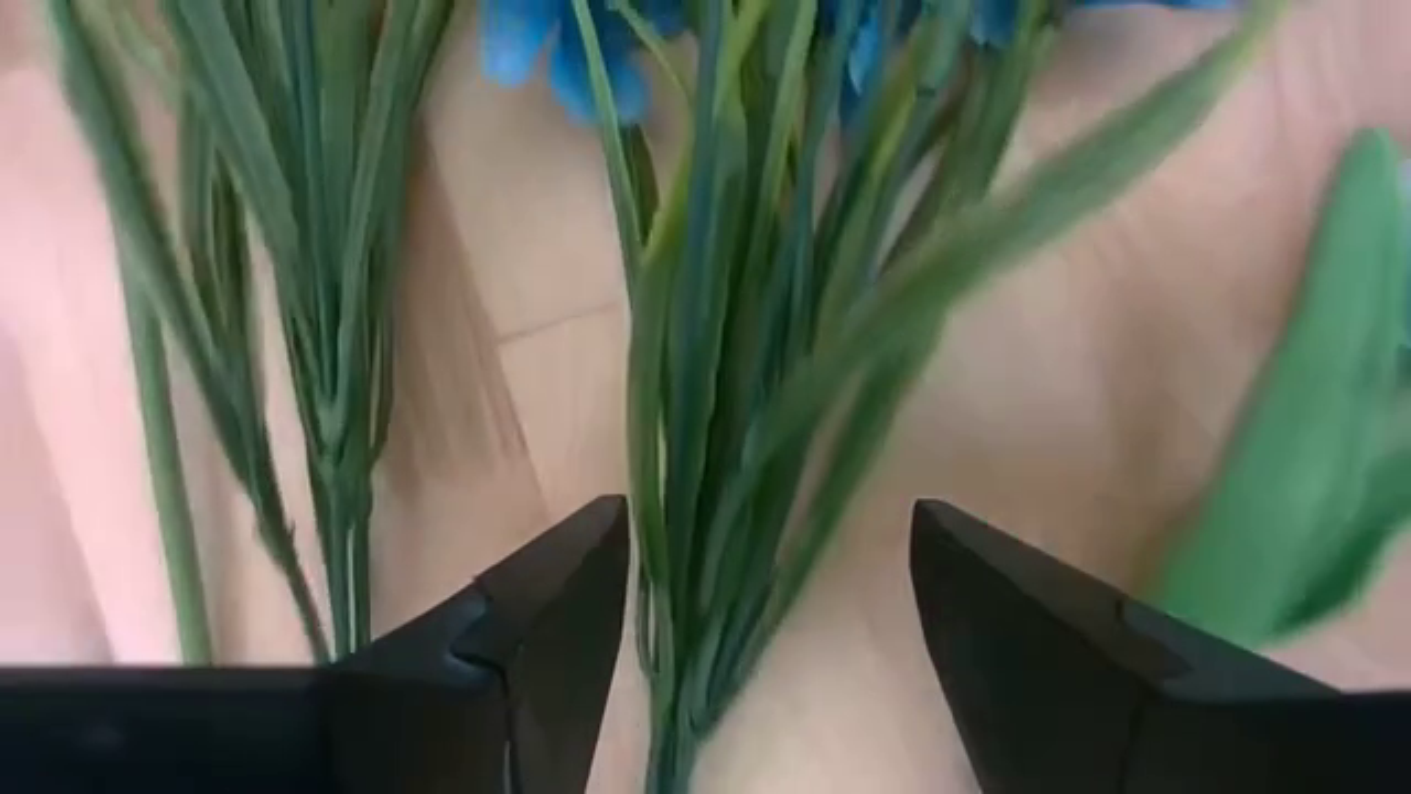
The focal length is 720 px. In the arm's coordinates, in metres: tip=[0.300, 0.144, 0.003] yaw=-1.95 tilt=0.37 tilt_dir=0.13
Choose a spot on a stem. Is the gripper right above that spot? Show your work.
Stem: pixel (144, 327)
Spot straight below the gripper: (780, 516)
Gap right in the picture ≈ -0.119 m
Gap up in the picture ≈ 0.031 m
Picture right, in the arm's axes = (cos(yaw), sin(yaw)) = (cos(-1.95), sin(-1.95)) = (-0.370, -0.929)
Picture up, in the arm's axes = (-sin(yaw), cos(yaw)) = (0.929, -0.370)
Move = gap right · picture right + gap up · picture up = -0.119 · (-0.370, -0.929) + 0.031 · (0.929, -0.370) = (0.073, 0.099) m
New position = tip + move = (0.300, 0.144) + (0.073, 0.099) = (0.373, 0.243) m
Distance to move = √(0.073² + 0.099²) = 0.123 m
Lined up (within 0.02 m)? 0.123 ≥ 0.02, so no
